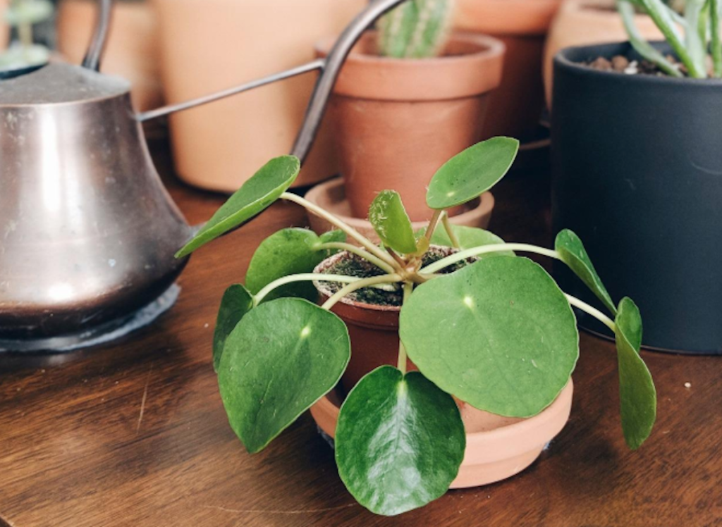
Depth reading at the pot rim @ (420, 71) (cm)?
~71.3 cm
what is distance between the pale green stem @ (307, 279) and the pot rim @ (420, 71)
[cm]
~25.5 cm
What depth would a depth sensor at the camera report for the pale green stem @ (307, 279) (cm)?
~50.0 cm
How far away does point (659, 189) sit from the point where this was shot (cm)?
~59.7 cm
which is nearer, point (578, 443) or the potted plant @ (438, 329)
the potted plant @ (438, 329)
From the camera, how far is the heart-shaped green leaf @ (493, 335) (cm)?
~44.8 cm
Using depth, how far is the potted plant @ (438, 329) from the heart-shaped green leaf @ (493, 335) (cm)?
~2.2 cm
